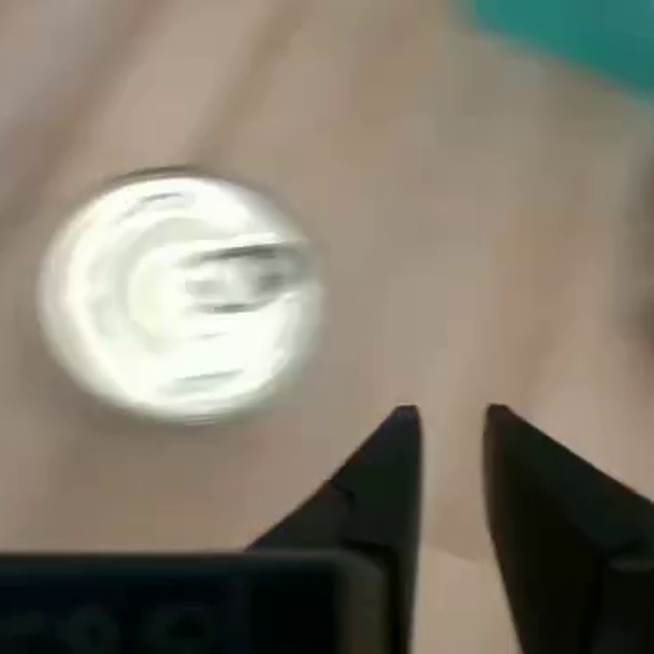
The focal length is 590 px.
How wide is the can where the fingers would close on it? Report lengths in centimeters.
10.3 cm
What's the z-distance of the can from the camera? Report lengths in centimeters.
21.6 cm
